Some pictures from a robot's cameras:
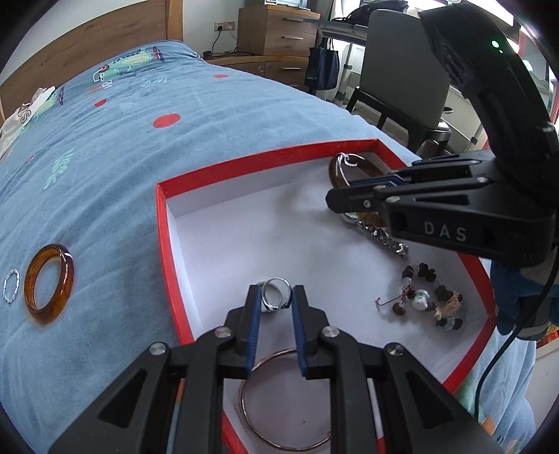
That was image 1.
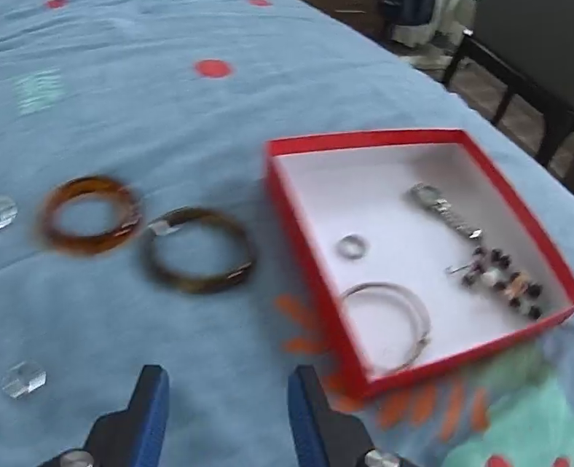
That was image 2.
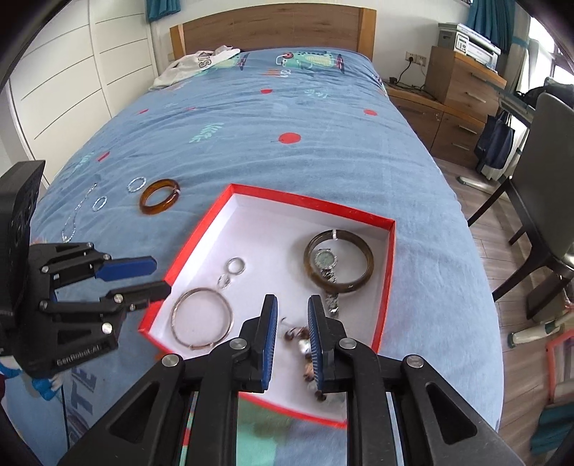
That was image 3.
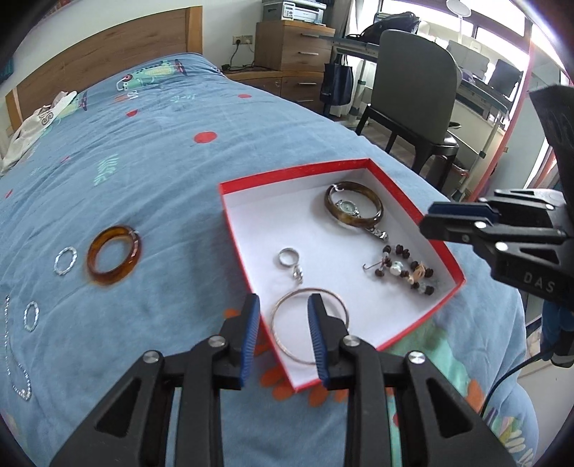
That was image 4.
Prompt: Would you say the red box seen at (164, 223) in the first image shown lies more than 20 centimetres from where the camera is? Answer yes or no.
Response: No

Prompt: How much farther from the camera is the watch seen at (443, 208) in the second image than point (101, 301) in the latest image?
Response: 22.3 centimetres

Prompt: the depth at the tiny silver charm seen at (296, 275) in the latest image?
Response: Approximately 20.7 centimetres

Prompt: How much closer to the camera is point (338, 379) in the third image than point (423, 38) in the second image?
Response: 176.5 centimetres

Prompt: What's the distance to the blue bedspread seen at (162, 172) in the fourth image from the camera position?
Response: Approximately 28.4 centimetres

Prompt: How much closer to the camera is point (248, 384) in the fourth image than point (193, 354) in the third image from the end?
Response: 10.8 centimetres

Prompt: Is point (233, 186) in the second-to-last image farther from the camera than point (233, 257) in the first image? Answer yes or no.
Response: Yes

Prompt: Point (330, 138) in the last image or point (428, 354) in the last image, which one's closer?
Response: Point (428, 354) in the last image

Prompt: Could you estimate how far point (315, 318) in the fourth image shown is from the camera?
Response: Approximately 9.7 centimetres

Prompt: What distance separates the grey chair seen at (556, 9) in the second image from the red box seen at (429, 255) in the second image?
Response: Approximately 86.4 centimetres

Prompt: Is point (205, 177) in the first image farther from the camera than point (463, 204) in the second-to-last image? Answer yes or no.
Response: No

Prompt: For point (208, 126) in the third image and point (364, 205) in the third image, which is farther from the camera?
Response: Point (208, 126) in the third image

